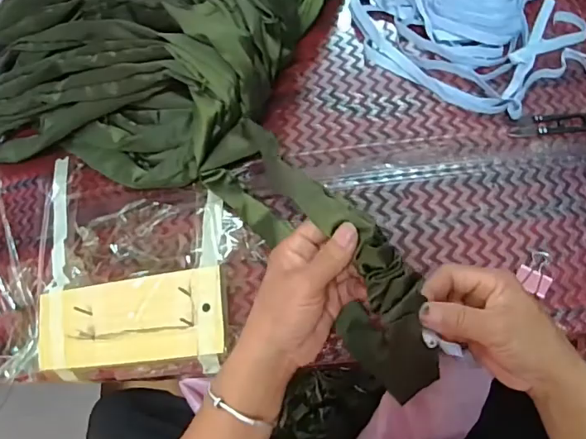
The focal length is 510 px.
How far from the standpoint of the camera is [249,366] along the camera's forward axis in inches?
13.80

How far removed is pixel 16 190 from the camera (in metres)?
0.566

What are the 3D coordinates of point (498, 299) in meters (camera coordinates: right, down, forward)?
(0.145, 0.053, 0.337)

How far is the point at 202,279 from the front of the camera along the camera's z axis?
45.9 cm

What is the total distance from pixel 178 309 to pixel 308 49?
12.57 inches

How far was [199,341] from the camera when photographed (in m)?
0.436

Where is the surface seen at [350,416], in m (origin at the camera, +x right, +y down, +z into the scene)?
(0.072, 0.236, 0.584)

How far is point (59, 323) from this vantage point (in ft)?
1.530

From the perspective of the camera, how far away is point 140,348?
1.465 ft

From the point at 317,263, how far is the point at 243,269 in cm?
13.7

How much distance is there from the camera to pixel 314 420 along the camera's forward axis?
1.920 feet

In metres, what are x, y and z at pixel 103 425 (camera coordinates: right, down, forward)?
(-0.215, 0.232, 0.518)

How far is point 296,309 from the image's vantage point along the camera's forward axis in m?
0.349

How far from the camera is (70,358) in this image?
1.477 feet
